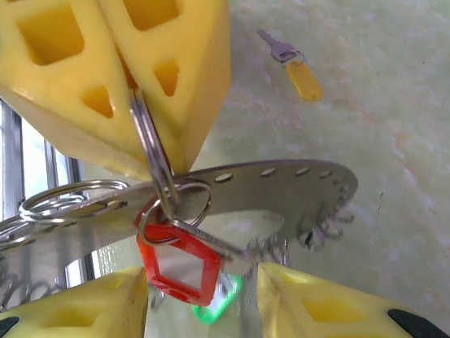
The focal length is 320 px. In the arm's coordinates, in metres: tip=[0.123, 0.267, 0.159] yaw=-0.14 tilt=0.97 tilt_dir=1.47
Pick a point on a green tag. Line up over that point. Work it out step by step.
Green tag: at (220, 306)
Where the gripper would land: (214, 315)
Error right in the picture: about 0.004 m
Error up in the picture: about 0.005 m
Picture right, in the arm's axes = (cos(yaw), sin(yaw)) = (cos(-0.14), sin(-0.14)) = (0.990, -0.140)
Picture up, in the arm's axes = (-sin(yaw), cos(yaw)) = (0.140, 0.990)
Move = error right * picture right + error up * picture up = 0.004 * (0.990, -0.140) + 0.005 * (0.140, 0.990) = (0.005, 0.004) m
Target = tip + move = (0.123, 0.267) + (0.005, 0.004) = (0.128, 0.271) m
Length of the move = sqrt(0.005^2 + 0.004^2) = 0.006 m
Lined up before moving (within 0.02 m)? 0.006 < 0.02, so yes
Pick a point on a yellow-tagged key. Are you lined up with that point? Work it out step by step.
Yellow-tagged key: at (297, 72)
Where the gripper would land: (214, 315)
Error right in the picture: about 0.090 m
Error up in the picture: about 0.212 m
Picture right, in the arm's axes = (cos(yaw), sin(yaw)) = (cos(-0.14), sin(-0.14)) = (0.990, -0.140)
Picture up, in the arm's axes = (-sin(yaw), cos(yaw)) = (0.140, 0.990)
Move = error right * picture right + error up * picture up = 0.090 * (0.990, -0.140) + 0.212 * (0.140, 0.990) = (0.119, 0.197) m
Target = tip + move = (0.123, 0.267) + (0.119, 0.197) = (0.242, 0.464) m
Length of the move = sqrt(0.119^2 + 0.197^2) = 0.230 m
Lined up (within 0.02 m)? 0.230 >= 0.02, so no
